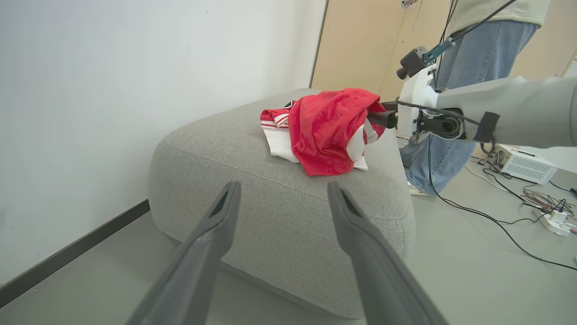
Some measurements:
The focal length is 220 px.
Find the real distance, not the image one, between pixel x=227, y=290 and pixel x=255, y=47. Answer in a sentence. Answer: Between pixel x=227, y=290 and pixel x=255, y=47, the distance is 100.9 cm.
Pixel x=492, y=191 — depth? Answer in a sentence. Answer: Measured from the camera, pixel x=492, y=191 is 132.7 cm away.
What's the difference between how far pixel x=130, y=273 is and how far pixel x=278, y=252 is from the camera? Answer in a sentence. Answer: Along the optical axis, pixel x=130, y=273 is offset behind pixel x=278, y=252 by 14.1 cm.
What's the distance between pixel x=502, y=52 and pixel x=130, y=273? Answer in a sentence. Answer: distance from pixel x=502, y=52 to pixel x=130, y=273 is roughly 136.3 cm
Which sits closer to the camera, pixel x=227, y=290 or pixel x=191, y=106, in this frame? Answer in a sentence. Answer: The nearer to the camera, of pixel x=227, y=290 and pixel x=191, y=106, is pixel x=227, y=290.
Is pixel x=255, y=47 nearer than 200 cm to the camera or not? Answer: Yes.
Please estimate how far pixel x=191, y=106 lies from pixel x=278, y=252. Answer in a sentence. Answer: The straight-line distance between pixel x=191, y=106 and pixel x=278, y=252 is 63.1 cm.
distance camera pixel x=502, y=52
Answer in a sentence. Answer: Pixel x=502, y=52 lies at roughly 72.1 cm from the camera.
